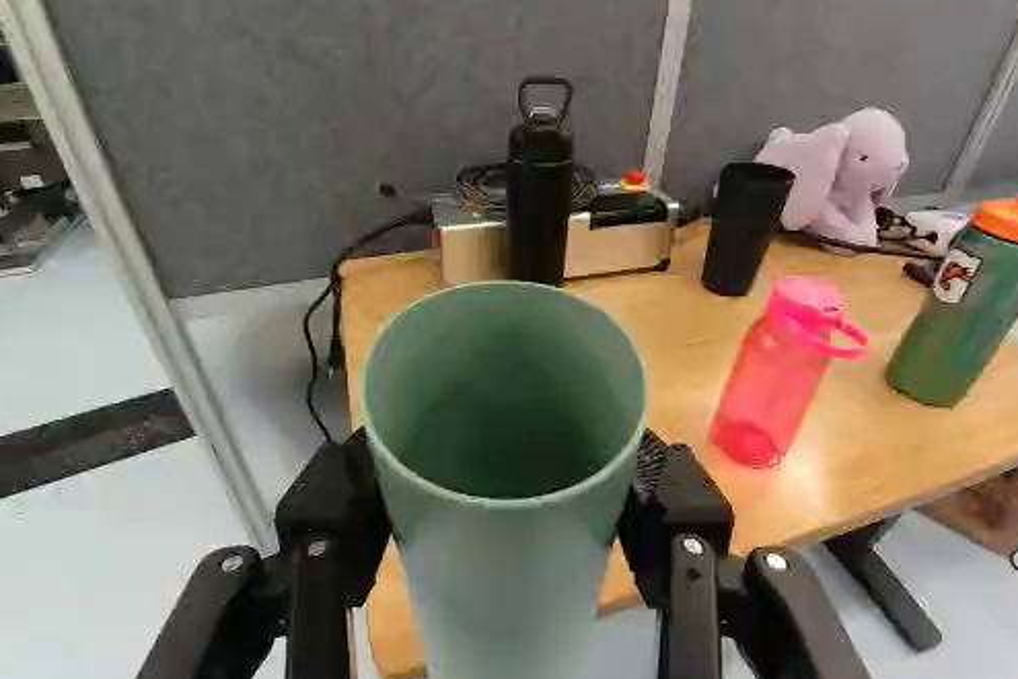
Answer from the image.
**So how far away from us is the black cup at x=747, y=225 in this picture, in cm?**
63.2 cm

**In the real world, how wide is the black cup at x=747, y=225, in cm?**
8.0 cm

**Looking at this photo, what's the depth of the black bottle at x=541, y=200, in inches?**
21.2 in

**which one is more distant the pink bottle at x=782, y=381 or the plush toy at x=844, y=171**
the plush toy

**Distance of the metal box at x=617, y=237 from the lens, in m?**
0.704 m

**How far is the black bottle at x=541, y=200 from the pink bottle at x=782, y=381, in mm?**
298 mm

